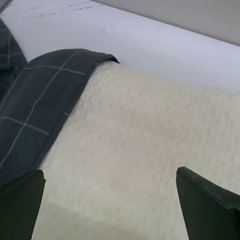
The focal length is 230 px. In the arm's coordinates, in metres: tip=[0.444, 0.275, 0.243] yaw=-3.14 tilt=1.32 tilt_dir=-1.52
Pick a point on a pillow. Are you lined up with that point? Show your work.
Pillow: pixel (164, 153)
Spot straight below the gripper: (133, 206)
Gap right in the image ≈ 0.038 m
Gap up in the image ≈ 0.058 m
Image right, in the arm's axes = (cos(yaw), sin(yaw)) = (cos(-3.14), sin(-3.14)) = (-1.000, -0.002)
Image up, in the arm's axes = (-sin(yaw), cos(yaw)) = (0.002, -1.000)
Move = gap right × image right + gap up × image up = 0.038 × (-1.000, -0.002) + 0.058 × (0.002, -1.000) = (-0.038, -0.058) m
Target = tip + move = (0.444, 0.275) + (-0.038, -0.058) = (0.406, 0.217) m
Distance to move = √((-0.038)² + (-0.058)²) = 0.069 m
Lined up (within 0.02 m)? 0.069 ≥ 0.02, so no
